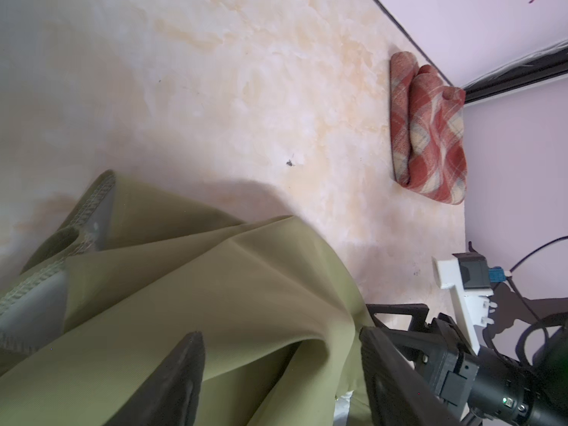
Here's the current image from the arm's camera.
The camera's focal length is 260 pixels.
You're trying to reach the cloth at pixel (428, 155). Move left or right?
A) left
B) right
B

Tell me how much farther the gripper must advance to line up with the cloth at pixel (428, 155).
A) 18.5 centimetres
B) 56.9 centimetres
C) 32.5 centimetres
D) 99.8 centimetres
C

